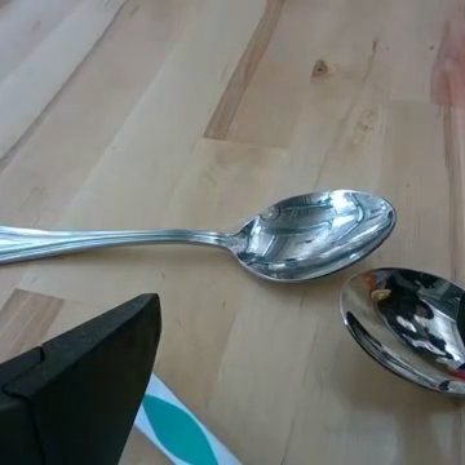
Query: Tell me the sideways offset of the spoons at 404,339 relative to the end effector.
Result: Seen from the wrist camera, the spoons at 404,339 is offset from the fingertips by 31 millimeters right.
